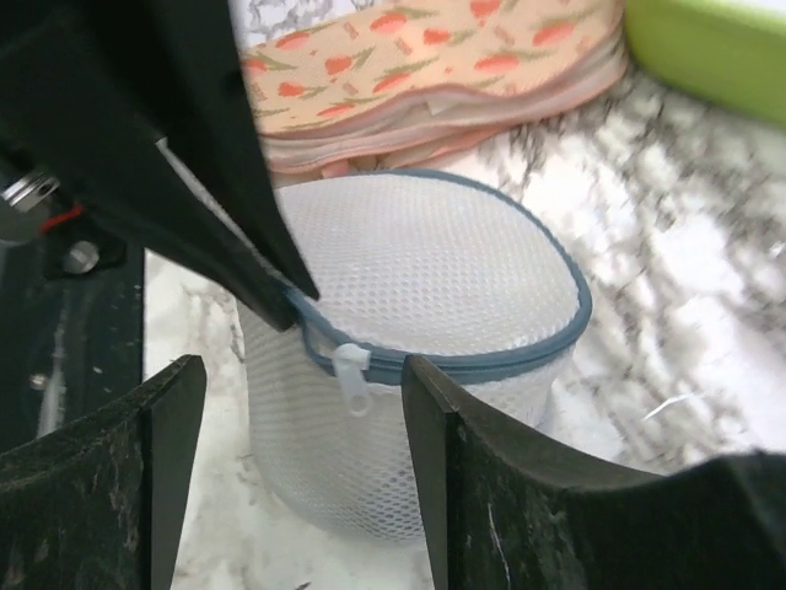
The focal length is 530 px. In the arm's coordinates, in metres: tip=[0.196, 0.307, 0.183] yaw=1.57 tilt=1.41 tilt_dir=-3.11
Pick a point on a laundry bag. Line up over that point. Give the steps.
Laundry bag: pixel (448, 279)
Spot straight below the gripper: (328, 409)
Offset right in the picture ≈ 0.047 m
Offset up in the picture ≈ 0.051 m
Picture right, in the arm's axes = (cos(yaw), sin(yaw)) = (cos(1.57), sin(1.57)) = (0.001, 1.000)
Picture up, in the arm's axes = (-sin(yaw), cos(yaw)) = (-1.000, 0.001)
Move = offset right · picture right + offset up · picture up = 0.047 · (0.001, 1.000) + 0.051 · (-1.000, 0.001) = (-0.051, 0.047) m
Goal = tip + move = (0.196, 0.307) + (-0.051, 0.047) = (0.145, 0.354) m
Distance to move = √((-0.051)² + 0.047²) = 0.069 m
Lined up before the move (within 0.02 m)? 0.069 ≥ 0.02, so no
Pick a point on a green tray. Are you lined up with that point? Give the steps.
Green tray: pixel (755, 60)
Spot straight below the gripper: (328, 409)
Offset right in the picture ≈ 0.243 m
Offset up in the picture ≈ 0.210 m
Picture right, in the arm's axes = (cos(yaw), sin(yaw)) = (cos(1.57), sin(1.57)) = (0.001, 1.000)
Picture up, in the arm's axes = (-sin(yaw), cos(yaw)) = (-1.000, 0.001)
Move = offset right · picture right + offset up · picture up = 0.243 · (0.001, 1.000) + 0.210 · (-1.000, 0.001) = (-0.210, 0.243) m
Goal = tip + move = (0.196, 0.307) + (-0.210, 0.243) = (-0.014, 0.550) m
Distance to move = √((-0.210)² + 0.243²) = 0.321 m
Lined up (within 0.02 m)? 0.321 ≥ 0.02, so no
